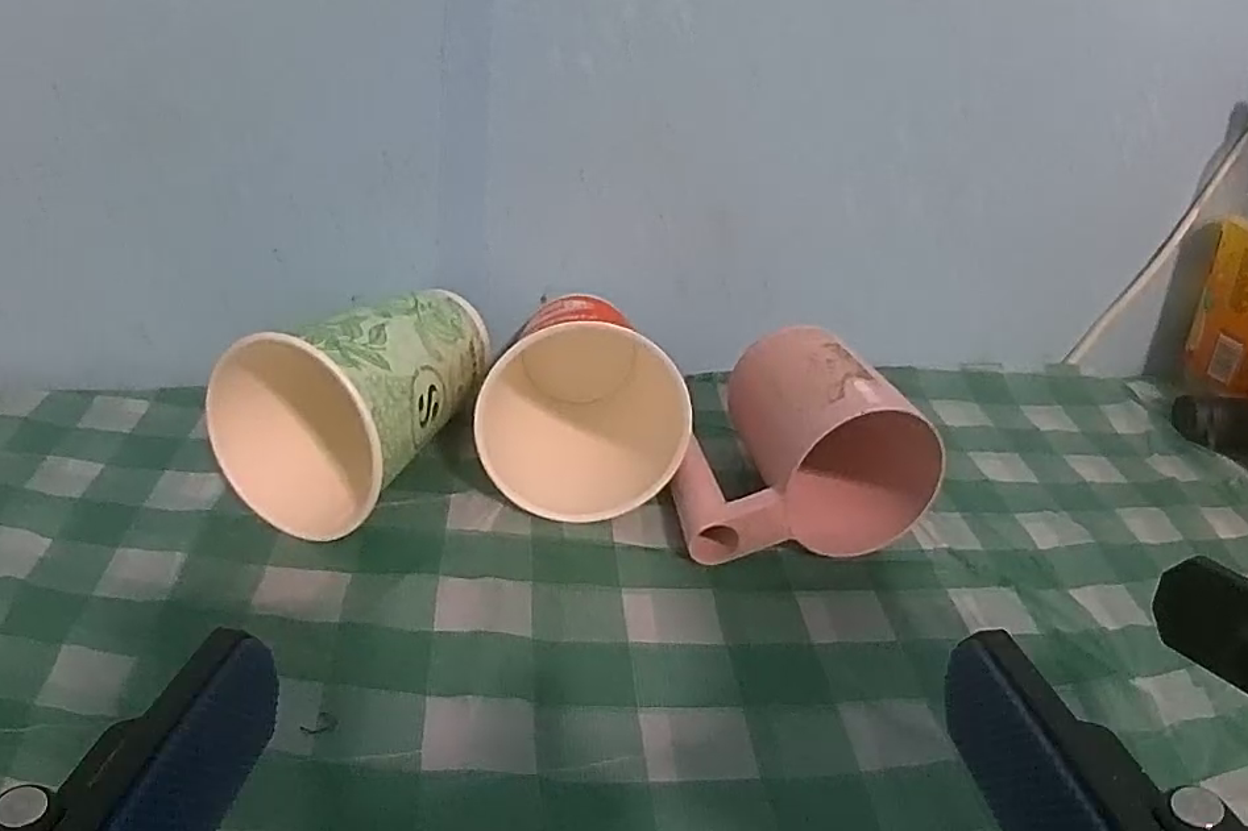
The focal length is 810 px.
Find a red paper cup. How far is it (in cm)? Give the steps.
Location: (583, 418)
Endpoints: (506, 498), (658, 346)
Size in pixels = √((658 - 506)² + (498 - 346)²) = 215 px
Real size ≈ 9.2 cm
Distance from the camera = focal length · real size / size in pixels = 810 · 9.2 / 215 = 34.7 cm
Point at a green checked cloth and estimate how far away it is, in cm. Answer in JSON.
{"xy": [558, 775], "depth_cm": 22.9}
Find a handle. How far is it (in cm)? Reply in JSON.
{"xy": [710, 523], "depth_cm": 31.9}
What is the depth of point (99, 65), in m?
0.324
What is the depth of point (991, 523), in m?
0.364
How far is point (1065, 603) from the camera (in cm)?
31.3
